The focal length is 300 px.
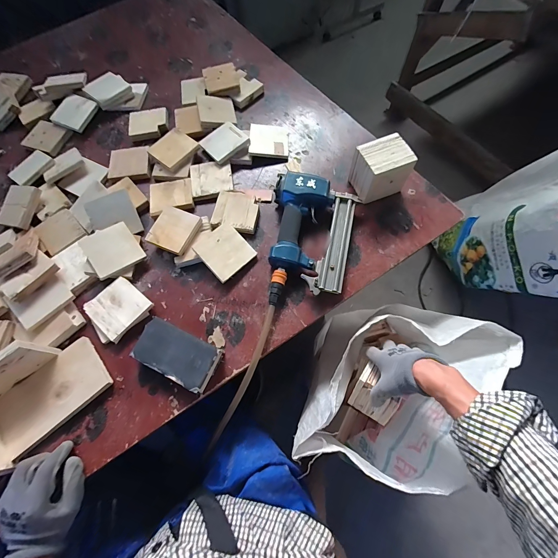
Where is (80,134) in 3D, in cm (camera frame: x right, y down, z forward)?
(-48.4, -35.3, 70.3)

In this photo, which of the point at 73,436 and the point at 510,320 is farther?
the point at 510,320

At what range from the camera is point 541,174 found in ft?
2.707

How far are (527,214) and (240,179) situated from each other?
0.742 metres

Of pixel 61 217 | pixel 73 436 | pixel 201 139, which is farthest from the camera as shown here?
pixel 201 139

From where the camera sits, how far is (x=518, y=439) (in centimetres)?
31.8

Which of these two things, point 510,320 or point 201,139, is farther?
point 510,320

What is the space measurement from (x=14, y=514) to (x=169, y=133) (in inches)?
28.27

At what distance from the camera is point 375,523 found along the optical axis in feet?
2.999

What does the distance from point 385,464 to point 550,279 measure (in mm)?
623

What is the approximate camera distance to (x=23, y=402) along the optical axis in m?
0.477

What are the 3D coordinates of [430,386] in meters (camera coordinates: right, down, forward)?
(0.209, 0.149, 0.414)

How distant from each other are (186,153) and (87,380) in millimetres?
483

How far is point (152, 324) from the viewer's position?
0.496 meters

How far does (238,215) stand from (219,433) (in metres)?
0.405

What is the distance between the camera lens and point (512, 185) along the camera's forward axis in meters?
0.932

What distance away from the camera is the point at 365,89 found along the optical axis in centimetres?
192.2

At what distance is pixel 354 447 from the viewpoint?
0.682 metres

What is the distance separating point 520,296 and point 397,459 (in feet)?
2.942

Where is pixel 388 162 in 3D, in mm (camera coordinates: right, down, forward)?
(199, -213, 539)

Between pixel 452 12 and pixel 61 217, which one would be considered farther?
pixel 452 12

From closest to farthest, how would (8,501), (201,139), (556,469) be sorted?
(556,469) → (8,501) → (201,139)

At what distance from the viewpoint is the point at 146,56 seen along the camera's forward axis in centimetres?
79.1
